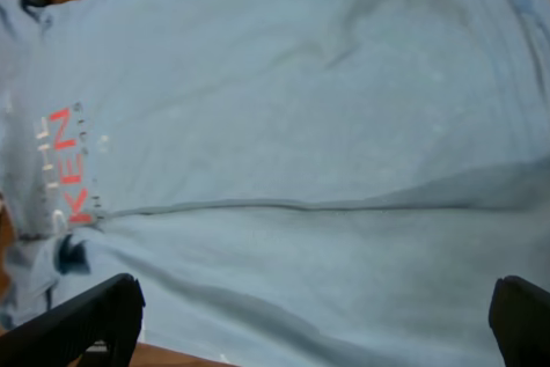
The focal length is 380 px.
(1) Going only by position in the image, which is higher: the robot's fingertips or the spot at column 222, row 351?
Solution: the robot's fingertips
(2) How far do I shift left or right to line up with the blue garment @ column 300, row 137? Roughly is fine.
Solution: left 1 cm
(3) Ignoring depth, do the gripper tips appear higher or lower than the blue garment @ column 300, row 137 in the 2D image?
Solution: lower
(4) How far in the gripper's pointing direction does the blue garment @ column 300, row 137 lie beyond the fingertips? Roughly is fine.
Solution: 15 cm
